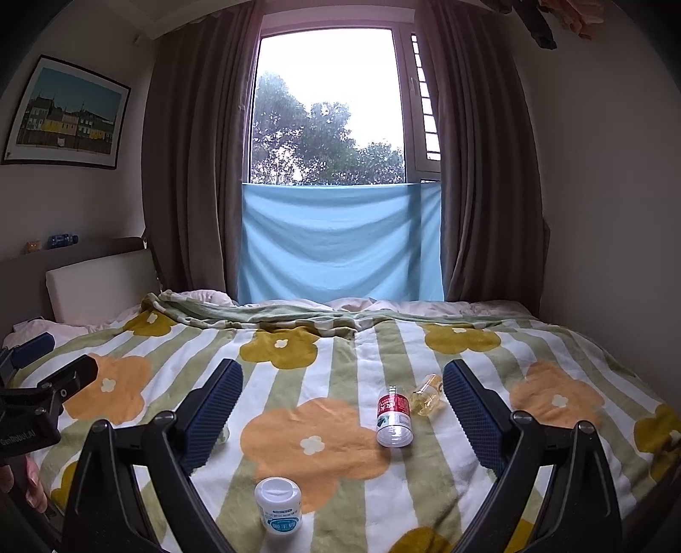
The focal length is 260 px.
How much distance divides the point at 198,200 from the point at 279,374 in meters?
0.912

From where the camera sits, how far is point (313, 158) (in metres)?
1.262

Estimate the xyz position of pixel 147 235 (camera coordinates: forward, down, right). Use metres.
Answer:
(1.121, -0.304, -1.058)

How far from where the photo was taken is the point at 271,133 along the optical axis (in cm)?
122.1

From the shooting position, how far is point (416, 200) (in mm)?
1263

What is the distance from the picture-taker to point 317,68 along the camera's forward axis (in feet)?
3.673

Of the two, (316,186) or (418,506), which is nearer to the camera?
(418,506)

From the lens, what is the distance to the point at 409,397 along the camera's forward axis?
543 millimetres

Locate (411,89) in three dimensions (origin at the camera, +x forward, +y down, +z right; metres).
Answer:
(1.116, -1.133, 0.400)

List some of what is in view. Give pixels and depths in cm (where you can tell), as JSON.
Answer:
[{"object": "flowered blanket", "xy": [323, 451], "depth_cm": 40.3}, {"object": "white bottle", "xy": [278, 511], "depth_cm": 22.6}, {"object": "red-labelled clear bottle", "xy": [394, 418]}]

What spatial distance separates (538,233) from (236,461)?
1.470 m

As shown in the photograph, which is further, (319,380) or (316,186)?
(316,186)

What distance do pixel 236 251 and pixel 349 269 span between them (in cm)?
58.4

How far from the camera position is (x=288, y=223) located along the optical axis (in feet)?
4.286

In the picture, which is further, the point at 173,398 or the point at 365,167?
the point at 365,167

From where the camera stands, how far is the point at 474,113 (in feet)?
3.022

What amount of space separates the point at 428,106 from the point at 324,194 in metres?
0.807

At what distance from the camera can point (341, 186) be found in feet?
4.163
